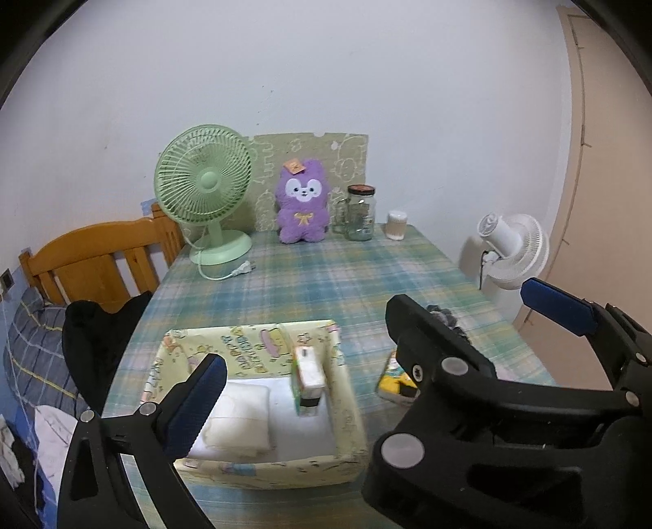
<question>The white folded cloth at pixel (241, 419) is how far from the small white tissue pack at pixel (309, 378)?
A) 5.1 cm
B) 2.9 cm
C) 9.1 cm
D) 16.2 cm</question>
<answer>C</answer>
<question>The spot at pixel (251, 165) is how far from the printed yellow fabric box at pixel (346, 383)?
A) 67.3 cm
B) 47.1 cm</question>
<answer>B</answer>
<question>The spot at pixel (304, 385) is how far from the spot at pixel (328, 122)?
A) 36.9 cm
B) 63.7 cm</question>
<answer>B</answer>
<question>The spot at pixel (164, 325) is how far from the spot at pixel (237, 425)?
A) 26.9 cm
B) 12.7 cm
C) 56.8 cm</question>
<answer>A</answer>
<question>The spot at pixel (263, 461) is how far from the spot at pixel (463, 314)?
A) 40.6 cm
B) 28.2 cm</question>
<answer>A</answer>
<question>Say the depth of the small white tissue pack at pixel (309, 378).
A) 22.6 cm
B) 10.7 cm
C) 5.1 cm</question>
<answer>A</answer>
